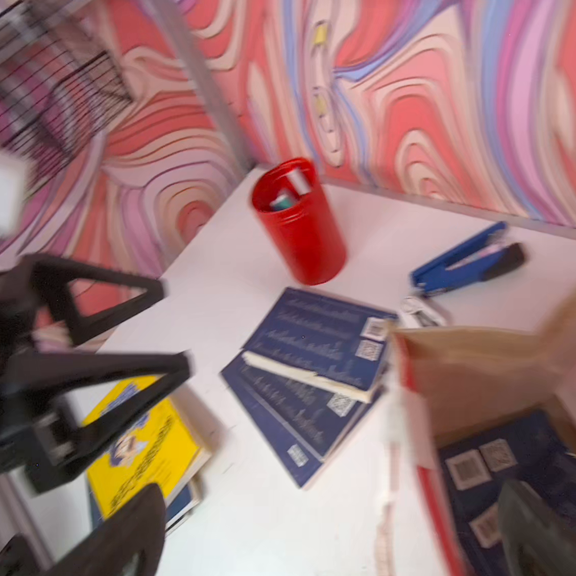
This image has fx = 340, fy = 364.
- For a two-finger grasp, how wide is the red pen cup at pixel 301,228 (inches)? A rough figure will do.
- About 4 inches.
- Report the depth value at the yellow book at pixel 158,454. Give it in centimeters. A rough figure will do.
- About 46 centimeters.
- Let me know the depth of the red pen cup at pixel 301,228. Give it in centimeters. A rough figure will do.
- About 49 centimeters.
